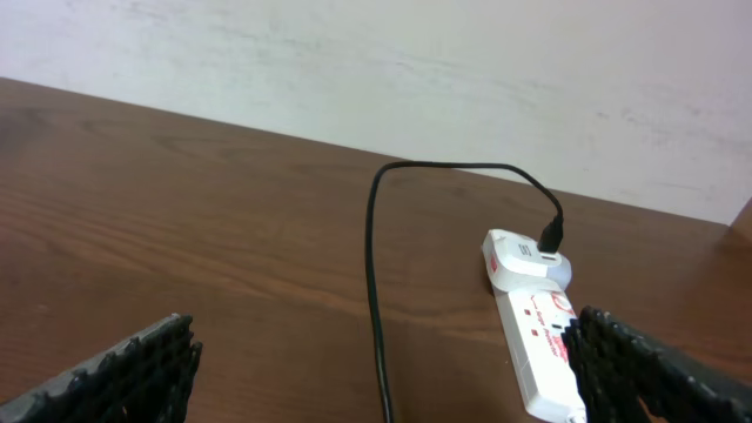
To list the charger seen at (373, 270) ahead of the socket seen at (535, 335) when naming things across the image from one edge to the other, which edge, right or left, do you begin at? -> Left
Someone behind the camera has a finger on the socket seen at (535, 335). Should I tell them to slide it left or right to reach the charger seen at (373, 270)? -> Left
